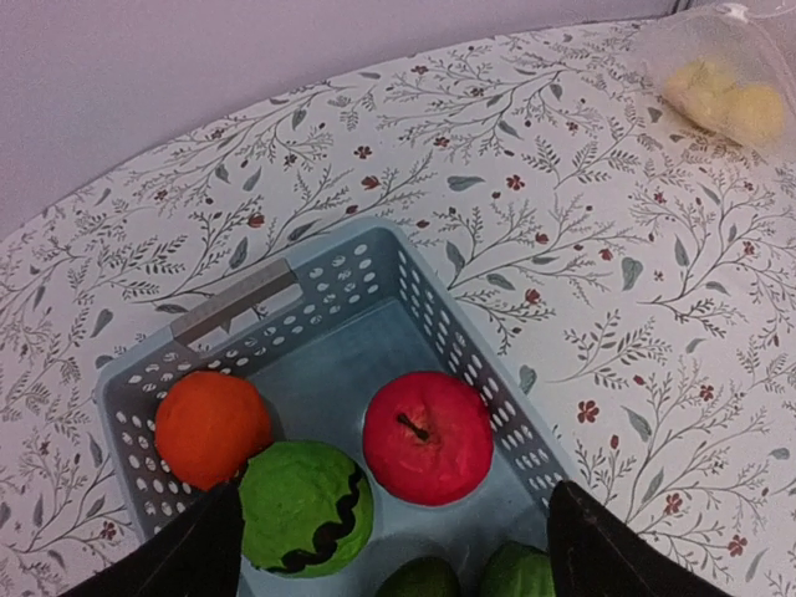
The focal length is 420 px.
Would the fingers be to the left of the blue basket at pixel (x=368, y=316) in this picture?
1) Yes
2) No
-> 2
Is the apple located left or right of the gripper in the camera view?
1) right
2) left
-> 1
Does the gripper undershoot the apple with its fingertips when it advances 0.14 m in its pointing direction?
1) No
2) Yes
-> 1
